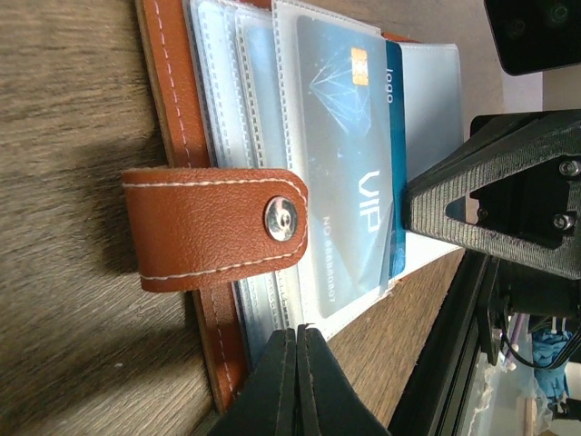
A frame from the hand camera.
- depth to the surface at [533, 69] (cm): 16
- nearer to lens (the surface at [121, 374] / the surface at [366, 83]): surface at [121, 374]
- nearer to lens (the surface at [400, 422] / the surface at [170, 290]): surface at [170, 290]
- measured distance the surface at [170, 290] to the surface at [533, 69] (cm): 18
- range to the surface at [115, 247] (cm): 7
